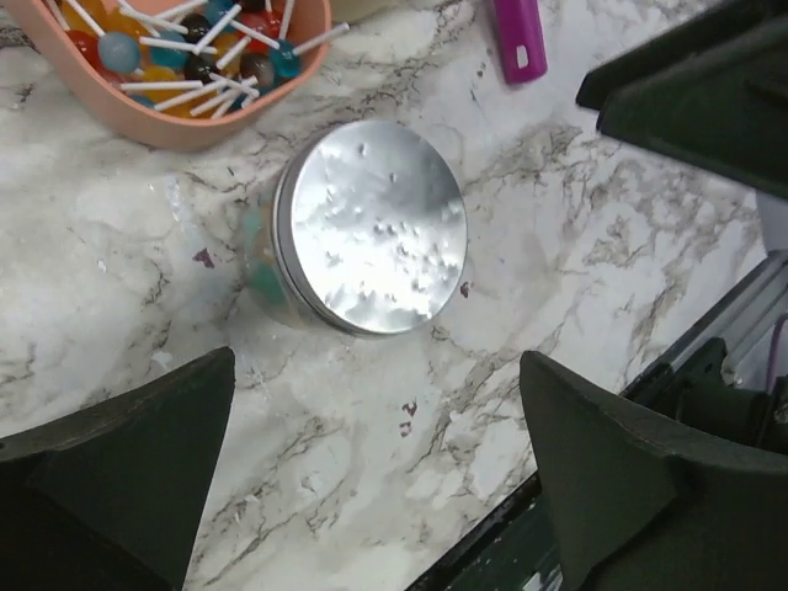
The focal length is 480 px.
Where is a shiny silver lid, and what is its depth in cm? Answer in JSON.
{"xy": [369, 228], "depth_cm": 18.1}
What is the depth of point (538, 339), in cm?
33.5
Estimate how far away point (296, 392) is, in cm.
23.6
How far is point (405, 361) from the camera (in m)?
0.272
